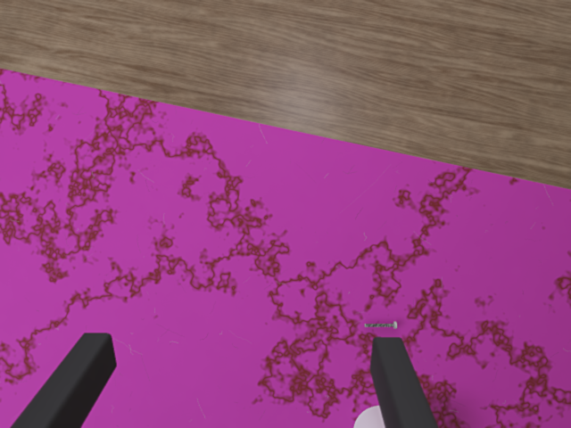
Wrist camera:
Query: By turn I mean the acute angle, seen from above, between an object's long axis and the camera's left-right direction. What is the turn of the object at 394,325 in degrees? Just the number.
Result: 1
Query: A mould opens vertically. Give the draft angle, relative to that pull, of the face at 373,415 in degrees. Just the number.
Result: 0
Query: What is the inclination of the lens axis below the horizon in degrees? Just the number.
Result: 87
